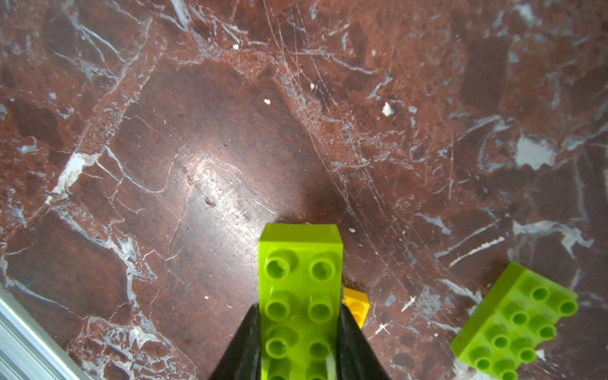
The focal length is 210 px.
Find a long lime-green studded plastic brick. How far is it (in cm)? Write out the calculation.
Location: (300, 250)
Endpoints: (259, 301), (339, 301)
Size in pixels = 339 - 259 = 80 px
Real size ≈ 3.0 cm
Depth = focal length * real size / size in pixels = 210 * 3.0 / 80 = 7.9 cm
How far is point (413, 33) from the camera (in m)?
0.106
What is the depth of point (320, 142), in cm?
12.0
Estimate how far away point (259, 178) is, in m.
0.127
